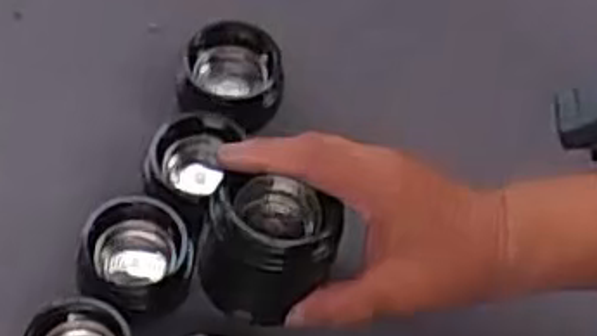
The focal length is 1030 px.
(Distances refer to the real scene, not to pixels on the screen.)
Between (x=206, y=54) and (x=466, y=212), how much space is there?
0.781 feet

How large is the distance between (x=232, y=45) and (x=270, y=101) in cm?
4.4

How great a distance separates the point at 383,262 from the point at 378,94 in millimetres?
311

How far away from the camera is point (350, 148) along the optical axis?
0.528 meters

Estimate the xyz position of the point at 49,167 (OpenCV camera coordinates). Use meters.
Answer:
(-0.197, -0.001, 0.804)

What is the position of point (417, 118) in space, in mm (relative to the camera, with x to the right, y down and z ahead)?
(91, -37, 819)

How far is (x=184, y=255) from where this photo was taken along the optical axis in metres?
0.607

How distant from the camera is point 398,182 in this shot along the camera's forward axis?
20.55 inches

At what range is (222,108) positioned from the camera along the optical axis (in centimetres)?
65.8

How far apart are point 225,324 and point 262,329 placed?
0.80 inches

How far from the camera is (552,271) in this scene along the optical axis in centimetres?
51.6

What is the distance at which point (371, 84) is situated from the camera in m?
0.800

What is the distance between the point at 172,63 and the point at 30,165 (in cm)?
14.3

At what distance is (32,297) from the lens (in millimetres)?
815

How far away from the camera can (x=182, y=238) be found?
60.8cm

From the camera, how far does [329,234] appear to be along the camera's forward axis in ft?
1.705

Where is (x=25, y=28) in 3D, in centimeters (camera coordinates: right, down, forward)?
(-20.7, -10.6, 77.3)

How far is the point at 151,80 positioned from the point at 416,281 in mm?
337
